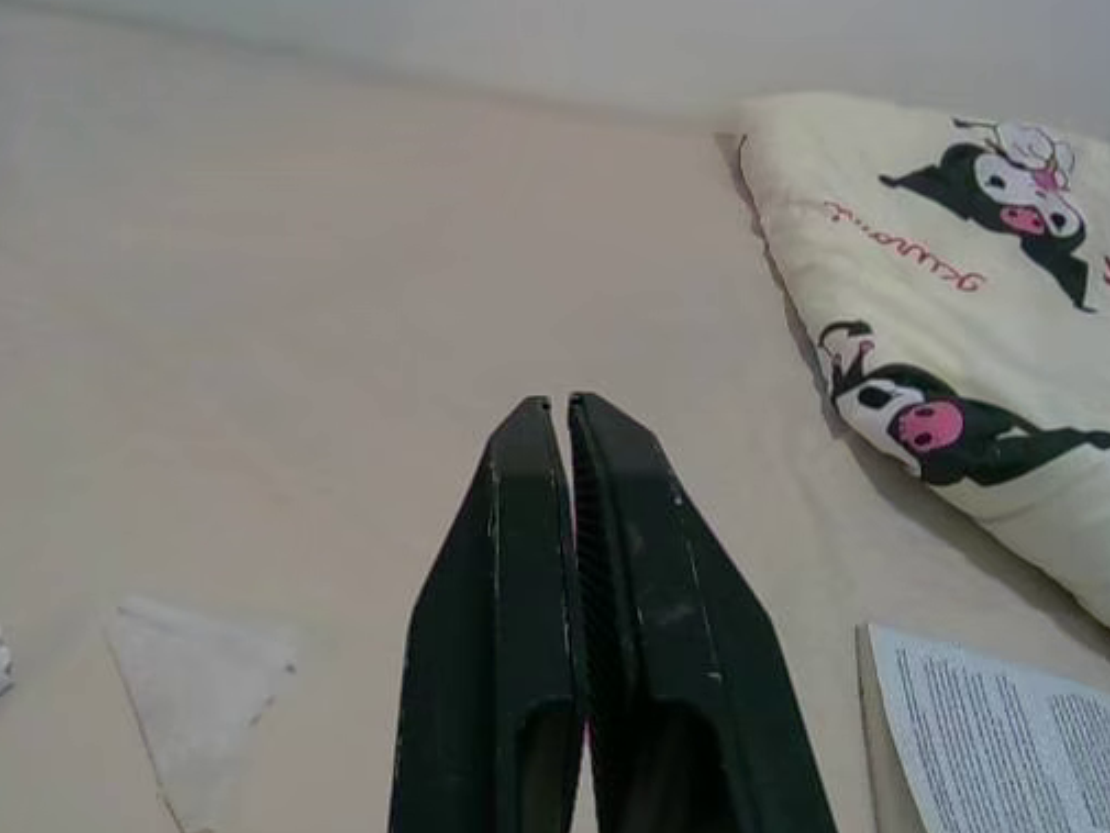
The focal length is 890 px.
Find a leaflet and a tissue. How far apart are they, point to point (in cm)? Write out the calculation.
Leaflet: pixel (1023, 746), depth ≈ 47.8 cm
Tissue: pixel (198, 700), depth ≈ 44.1 cm
Offset across the image ≈ 43.7 cm
Depth offset = 47.8 - 44.1 = 3.7 cm
Total distance = √(offset across the image² + depth offset²) = √(43.7² + 3.7²) = 43.9 cm
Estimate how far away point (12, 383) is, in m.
0.586
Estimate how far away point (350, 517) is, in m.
0.543
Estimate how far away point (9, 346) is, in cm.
61.2
